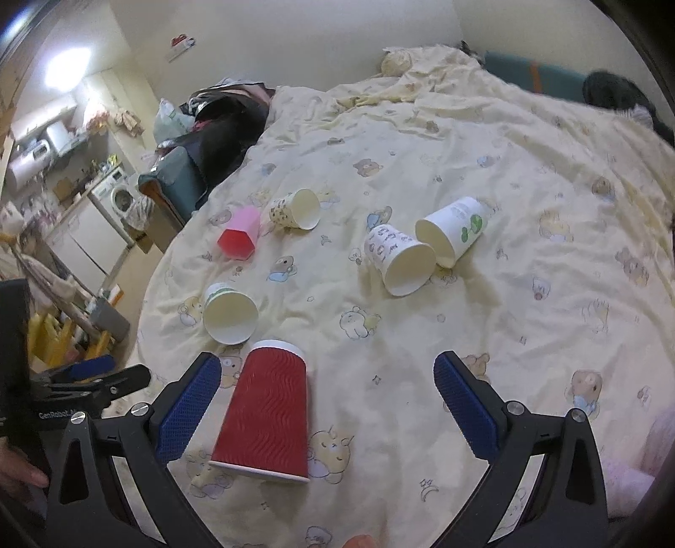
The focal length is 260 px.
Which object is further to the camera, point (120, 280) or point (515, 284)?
point (120, 280)

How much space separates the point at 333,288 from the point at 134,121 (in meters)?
3.299

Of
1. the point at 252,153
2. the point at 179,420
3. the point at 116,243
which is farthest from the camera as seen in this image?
the point at 116,243

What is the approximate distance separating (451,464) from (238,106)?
4.420 feet

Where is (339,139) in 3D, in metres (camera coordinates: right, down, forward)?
(0.037, -0.403, 0.668)

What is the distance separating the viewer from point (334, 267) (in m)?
0.363

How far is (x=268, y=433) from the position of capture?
6.73 inches

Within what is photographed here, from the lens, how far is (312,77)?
1.203 meters

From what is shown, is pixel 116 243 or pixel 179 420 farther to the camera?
pixel 116 243

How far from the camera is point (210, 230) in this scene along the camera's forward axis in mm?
479

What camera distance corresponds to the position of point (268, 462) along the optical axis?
150 millimetres

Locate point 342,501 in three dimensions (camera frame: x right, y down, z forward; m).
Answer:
(0.013, 0.192, 0.165)

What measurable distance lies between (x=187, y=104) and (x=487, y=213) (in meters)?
1.567

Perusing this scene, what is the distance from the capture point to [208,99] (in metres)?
0.954

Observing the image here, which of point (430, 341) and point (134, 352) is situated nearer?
point (430, 341)

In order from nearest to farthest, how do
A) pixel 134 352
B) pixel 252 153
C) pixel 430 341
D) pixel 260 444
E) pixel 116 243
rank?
pixel 260 444, pixel 430 341, pixel 134 352, pixel 252 153, pixel 116 243

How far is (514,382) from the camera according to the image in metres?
0.183

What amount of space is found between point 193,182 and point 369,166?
0.489 m

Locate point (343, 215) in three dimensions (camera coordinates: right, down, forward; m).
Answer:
(0.028, -0.109, 0.429)

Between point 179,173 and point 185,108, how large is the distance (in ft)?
3.095

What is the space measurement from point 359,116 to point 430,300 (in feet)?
2.598

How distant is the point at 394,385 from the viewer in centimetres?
23.2

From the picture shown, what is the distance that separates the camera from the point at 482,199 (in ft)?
1.094
